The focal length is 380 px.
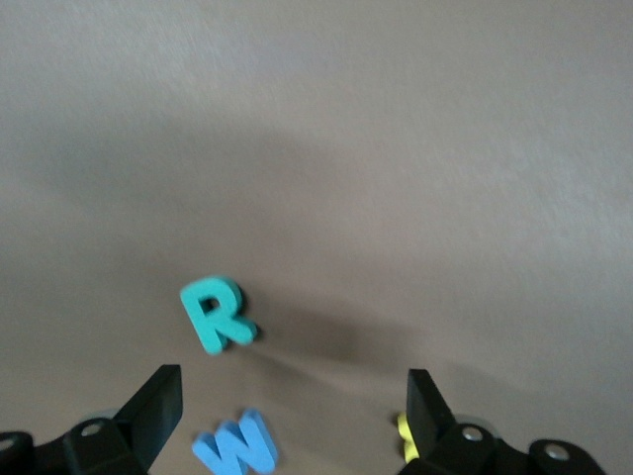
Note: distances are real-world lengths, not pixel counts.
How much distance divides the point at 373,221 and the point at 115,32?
0.450ft

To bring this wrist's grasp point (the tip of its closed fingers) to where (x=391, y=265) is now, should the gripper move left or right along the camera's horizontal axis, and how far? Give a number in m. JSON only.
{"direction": "right", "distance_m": 0.042}

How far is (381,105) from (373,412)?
0.464ft

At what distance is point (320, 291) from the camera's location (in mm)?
176

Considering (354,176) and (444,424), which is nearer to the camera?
(444,424)

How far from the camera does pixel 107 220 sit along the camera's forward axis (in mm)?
179

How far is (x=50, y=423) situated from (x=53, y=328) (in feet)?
0.18

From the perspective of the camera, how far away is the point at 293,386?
187 millimetres

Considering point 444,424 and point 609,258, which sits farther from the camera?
point 609,258

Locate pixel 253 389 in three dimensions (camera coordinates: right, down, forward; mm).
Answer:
(-33, 73, 189)

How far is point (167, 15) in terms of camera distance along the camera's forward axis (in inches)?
6.27

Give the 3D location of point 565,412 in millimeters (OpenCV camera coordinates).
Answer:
(113, 79, 175)

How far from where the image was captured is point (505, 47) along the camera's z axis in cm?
14.9

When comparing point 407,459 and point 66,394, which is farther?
point 66,394

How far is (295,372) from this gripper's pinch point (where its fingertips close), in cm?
2.1

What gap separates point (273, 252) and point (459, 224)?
0.08 metres

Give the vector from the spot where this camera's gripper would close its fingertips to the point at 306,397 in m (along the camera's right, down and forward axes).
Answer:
(0.004, 0.014, 0.023)

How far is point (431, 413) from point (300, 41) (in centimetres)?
14.7

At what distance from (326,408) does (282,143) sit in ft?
0.42

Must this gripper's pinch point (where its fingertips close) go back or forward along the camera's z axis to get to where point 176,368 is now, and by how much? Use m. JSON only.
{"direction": "back", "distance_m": 0.019}

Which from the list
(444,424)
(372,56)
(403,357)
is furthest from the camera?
(403,357)

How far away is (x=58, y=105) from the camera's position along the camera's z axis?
6.74 inches

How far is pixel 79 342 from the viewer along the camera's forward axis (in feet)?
0.64

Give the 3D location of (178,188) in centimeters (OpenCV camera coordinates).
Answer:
(-6.4, -2.4, 17.3)

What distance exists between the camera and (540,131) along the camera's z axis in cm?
15.4

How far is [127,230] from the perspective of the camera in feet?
0.59

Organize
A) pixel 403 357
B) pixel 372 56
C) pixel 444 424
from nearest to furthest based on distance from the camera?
pixel 444 424 < pixel 372 56 < pixel 403 357
